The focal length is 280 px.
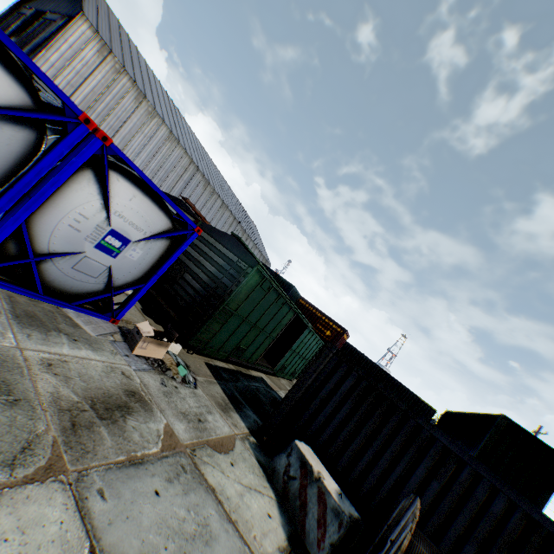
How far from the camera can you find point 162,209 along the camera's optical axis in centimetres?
608

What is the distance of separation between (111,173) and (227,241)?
4.77 m

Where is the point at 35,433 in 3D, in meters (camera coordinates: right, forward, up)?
(-2.54, 2.90, -1.64)

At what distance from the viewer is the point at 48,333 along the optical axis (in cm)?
446

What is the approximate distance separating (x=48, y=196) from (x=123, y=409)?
3530 mm

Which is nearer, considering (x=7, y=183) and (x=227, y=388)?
(x=7, y=183)

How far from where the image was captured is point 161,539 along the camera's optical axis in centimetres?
292

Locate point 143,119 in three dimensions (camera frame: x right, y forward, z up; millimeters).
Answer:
(-14356, 29734, 16865)

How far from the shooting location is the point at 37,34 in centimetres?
2553

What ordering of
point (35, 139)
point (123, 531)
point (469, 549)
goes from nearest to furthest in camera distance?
1. point (123, 531)
2. point (35, 139)
3. point (469, 549)

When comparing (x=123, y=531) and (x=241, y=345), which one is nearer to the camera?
(x=123, y=531)

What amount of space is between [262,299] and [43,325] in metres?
6.40

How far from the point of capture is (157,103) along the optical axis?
32750mm

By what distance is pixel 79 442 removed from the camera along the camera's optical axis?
10.5ft

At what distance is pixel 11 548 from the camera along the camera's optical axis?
2.04 m

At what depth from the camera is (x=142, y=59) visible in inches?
1399

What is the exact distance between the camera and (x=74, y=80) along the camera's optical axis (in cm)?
2389

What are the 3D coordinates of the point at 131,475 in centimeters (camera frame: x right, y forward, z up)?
(-175, 332, -238)

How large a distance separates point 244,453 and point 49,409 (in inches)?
152

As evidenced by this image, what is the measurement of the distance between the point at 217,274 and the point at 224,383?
3432mm

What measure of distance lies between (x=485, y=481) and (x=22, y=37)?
4453cm

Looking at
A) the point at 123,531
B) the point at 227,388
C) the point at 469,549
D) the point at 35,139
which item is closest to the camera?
the point at 123,531

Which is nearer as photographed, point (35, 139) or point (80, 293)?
point (35, 139)
